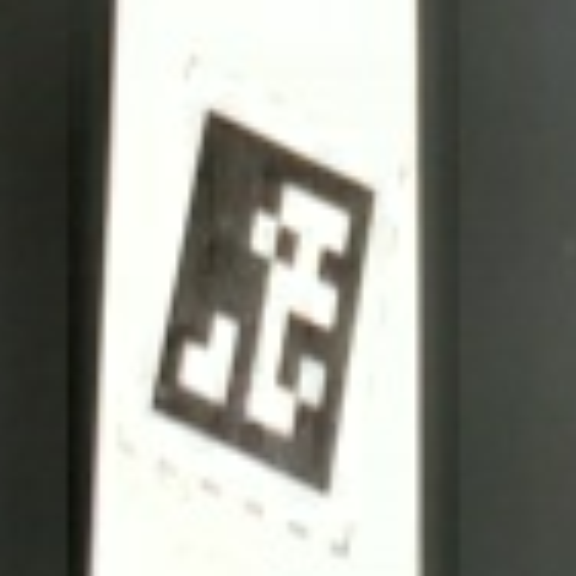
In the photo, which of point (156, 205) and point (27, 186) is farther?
point (27, 186)

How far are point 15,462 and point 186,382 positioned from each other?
4.5cm

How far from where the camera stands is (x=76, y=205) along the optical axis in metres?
0.144

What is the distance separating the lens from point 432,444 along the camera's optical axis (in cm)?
13.8

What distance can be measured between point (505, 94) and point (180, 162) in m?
0.059

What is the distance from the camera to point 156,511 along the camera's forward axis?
10.3cm

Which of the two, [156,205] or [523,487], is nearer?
[156,205]

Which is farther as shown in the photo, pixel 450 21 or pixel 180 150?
pixel 450 21

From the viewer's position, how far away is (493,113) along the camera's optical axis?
14.4 centimetres

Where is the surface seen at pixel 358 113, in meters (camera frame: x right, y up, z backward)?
(0.008, 0.011, -0.108)

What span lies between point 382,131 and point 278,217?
13 millimetres

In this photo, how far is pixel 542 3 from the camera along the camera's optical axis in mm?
146

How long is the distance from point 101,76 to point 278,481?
0.191ft

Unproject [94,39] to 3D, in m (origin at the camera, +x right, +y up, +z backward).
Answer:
(-0.029, 0.021, -0.147)

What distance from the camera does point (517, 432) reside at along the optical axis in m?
0.138

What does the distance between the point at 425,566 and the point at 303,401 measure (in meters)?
0.040

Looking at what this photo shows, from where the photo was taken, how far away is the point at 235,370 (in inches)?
4.12

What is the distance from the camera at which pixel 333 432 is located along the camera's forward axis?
0.104 meters

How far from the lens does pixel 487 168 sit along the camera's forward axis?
0.469 ft

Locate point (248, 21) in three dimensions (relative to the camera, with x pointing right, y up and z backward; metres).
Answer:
(-0.004, 0.017, -0.109)

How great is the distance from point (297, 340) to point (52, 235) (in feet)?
0.172
